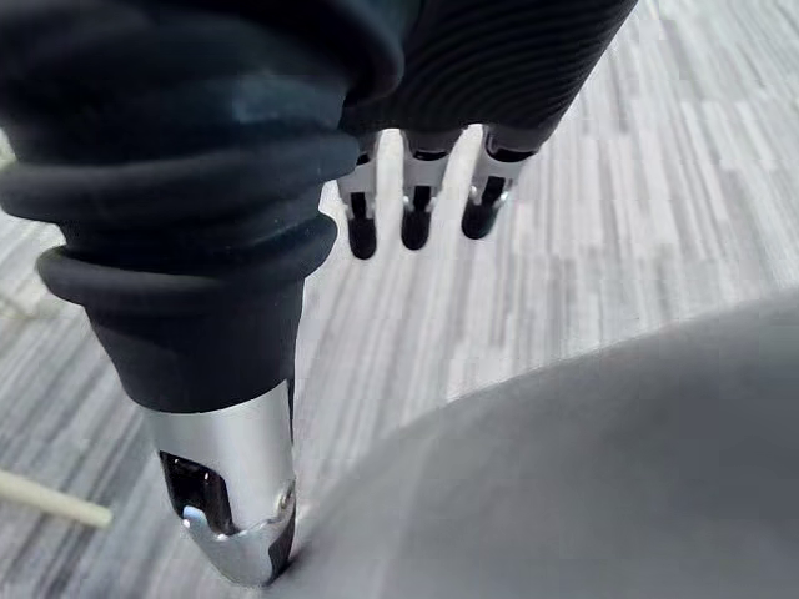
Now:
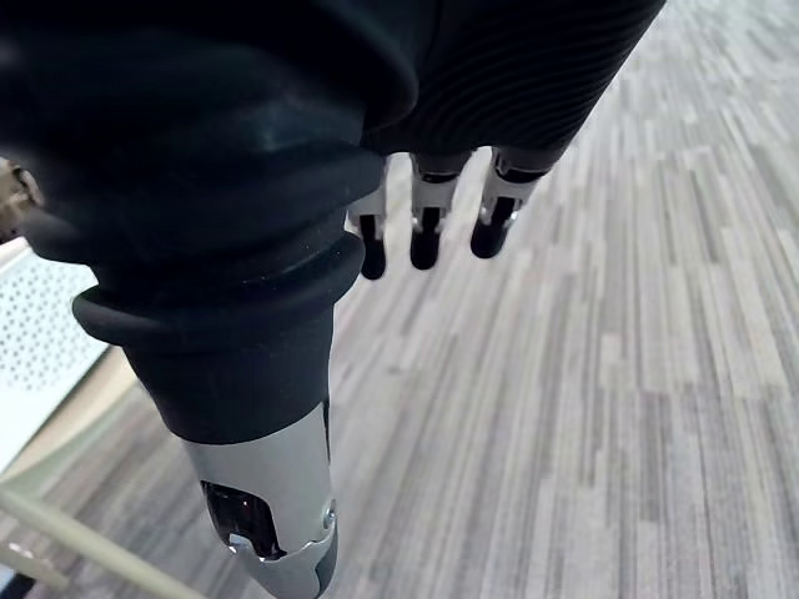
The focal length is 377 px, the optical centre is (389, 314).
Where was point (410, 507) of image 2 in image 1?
[322, 382]
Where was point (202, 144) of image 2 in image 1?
on the gripper
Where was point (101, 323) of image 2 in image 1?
on the gripper
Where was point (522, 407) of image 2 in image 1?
[438, 279]
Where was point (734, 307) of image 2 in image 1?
[637, 180]
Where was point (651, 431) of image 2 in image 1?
[557, 292]
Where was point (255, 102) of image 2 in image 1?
on the gripper
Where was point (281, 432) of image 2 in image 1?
on the gripper
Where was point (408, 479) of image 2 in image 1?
[320, 356]
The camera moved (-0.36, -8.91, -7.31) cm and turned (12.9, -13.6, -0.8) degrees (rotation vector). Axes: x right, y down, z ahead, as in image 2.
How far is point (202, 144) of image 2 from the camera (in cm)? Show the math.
In image 1: it moves with the camera, so can't triangulate
Estimated depth ≈ 4.5 cm
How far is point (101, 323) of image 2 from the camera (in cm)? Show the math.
In image 1: it moves with the camera, so can't triangulate
Estimated depth ≈ 5.4 cm
